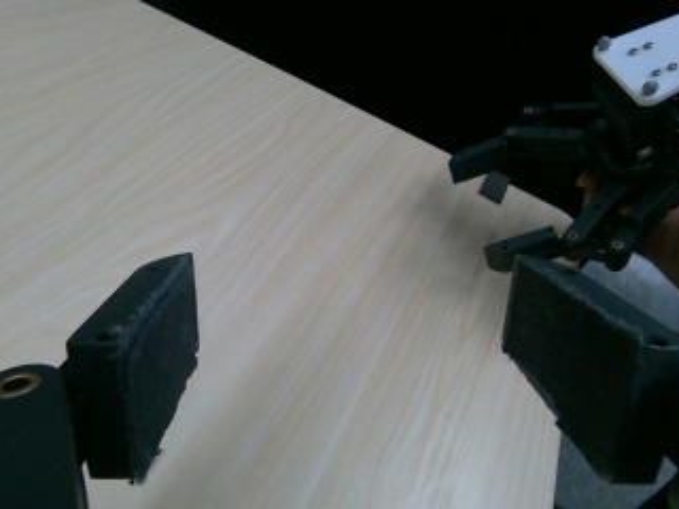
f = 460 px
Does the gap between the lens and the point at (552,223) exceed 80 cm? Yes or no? no
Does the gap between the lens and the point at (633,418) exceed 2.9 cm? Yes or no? yes
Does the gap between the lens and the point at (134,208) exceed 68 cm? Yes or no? no
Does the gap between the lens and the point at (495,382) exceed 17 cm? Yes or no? yes
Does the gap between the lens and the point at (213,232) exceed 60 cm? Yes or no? no
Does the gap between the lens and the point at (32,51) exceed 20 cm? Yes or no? yes
